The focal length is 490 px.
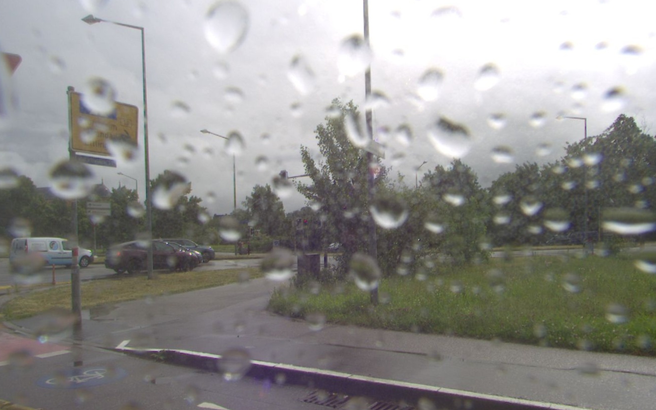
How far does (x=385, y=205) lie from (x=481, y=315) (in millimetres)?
11268

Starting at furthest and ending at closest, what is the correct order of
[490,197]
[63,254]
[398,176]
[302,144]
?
1. [490,197]
2. [63,254]
3. [398,176]
4. [302,144]

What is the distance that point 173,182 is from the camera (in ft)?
202

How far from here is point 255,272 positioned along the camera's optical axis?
22.4 metres

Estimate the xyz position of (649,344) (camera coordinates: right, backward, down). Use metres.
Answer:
(3.78, -5.78, 1.58)

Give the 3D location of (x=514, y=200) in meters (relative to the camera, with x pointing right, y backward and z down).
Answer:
(24.12, -64.70, -0.45)

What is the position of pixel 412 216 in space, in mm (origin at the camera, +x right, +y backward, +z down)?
(2829, -16642, 391)

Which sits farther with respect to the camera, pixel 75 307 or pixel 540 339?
pixel 75 307

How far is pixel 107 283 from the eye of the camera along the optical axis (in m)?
17.1

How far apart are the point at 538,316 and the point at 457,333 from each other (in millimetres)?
1211

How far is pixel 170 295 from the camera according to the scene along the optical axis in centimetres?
1446

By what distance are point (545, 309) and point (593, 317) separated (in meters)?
1.33

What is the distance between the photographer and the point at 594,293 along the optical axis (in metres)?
10.3

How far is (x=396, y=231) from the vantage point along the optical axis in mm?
16079

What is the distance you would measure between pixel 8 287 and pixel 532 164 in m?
61.0

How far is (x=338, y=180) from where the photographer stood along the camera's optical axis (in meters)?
16.5

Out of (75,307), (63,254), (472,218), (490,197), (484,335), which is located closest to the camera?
(484,335)

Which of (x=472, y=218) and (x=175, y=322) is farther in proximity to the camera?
(x=472, y=218)

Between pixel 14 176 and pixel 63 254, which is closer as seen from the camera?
pixel 14 176

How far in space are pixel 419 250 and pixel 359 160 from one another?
3.62 metres

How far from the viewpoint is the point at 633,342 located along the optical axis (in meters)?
5.98

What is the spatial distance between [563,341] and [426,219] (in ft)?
43.2

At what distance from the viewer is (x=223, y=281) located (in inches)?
737
